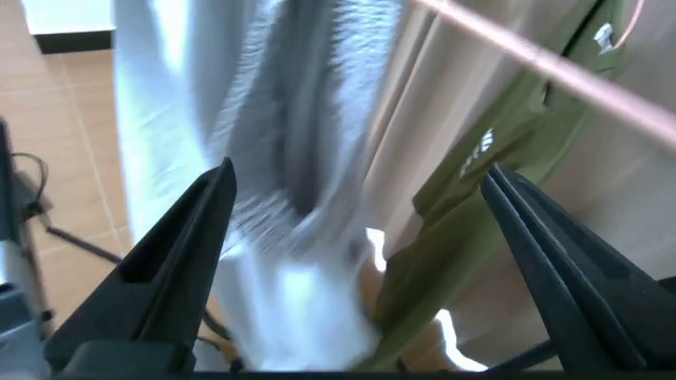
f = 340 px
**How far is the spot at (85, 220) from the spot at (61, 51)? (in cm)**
95.2

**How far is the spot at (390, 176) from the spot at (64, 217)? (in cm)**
102.0

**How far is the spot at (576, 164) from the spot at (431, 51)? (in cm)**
33.0

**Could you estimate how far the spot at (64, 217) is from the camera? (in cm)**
107.7

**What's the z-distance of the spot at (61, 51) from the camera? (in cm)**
153.1

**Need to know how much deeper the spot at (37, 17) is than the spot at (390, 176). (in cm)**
51.5

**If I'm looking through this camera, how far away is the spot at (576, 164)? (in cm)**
56.3

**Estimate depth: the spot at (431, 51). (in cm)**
67.6

